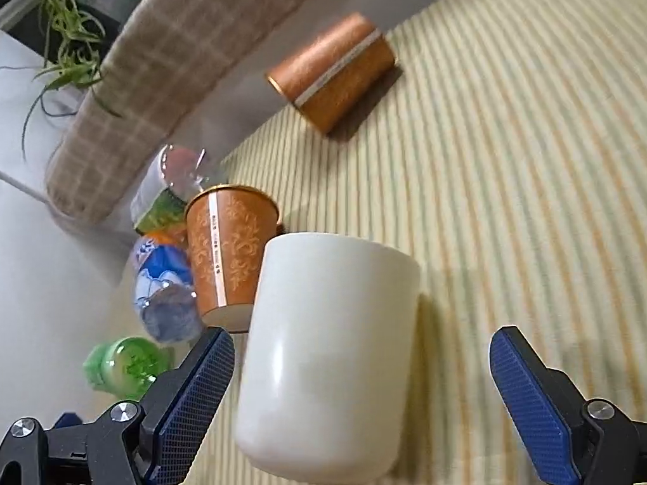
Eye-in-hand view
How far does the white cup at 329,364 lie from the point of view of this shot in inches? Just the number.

5.2

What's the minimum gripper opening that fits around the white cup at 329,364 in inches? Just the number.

2.6

